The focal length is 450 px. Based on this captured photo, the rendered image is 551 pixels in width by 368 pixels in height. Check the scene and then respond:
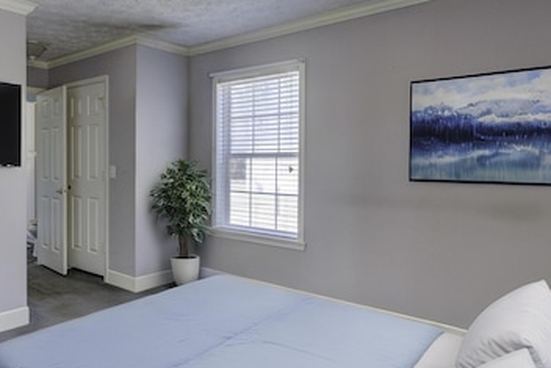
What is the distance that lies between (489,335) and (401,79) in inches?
95.6

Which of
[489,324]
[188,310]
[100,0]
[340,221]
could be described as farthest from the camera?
[340,221]

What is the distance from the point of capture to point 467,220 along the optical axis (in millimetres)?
3382

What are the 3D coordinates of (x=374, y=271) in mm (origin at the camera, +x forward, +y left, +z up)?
(3731, -733, -682)

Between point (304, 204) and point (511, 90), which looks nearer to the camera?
point (511, 90)

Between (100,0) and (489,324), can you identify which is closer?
(489,324)

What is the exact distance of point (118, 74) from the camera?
4.30m

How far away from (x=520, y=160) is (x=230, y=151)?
7.89 feet

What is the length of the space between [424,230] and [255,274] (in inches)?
62.8

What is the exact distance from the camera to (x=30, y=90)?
16.5 feet

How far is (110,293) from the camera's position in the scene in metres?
4.12

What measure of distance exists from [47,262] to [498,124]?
15.2 feet

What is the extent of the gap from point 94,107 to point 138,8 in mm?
1550

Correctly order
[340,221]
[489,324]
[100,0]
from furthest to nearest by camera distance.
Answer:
[340,221] > [100,0] > [489,324]

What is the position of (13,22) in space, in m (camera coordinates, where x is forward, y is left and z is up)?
(3.06, 1.99, 1.23)

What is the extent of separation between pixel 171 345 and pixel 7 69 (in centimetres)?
257

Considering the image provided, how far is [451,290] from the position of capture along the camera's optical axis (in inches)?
136

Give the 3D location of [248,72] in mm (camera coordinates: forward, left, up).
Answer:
(4322, 292, 1076)

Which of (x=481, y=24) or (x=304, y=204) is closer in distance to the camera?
(x=481, y=24)

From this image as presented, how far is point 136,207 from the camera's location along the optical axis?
4.23 meters

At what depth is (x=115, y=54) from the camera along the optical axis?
432cm

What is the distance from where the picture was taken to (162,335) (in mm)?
1790

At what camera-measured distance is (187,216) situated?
4286 millimetres
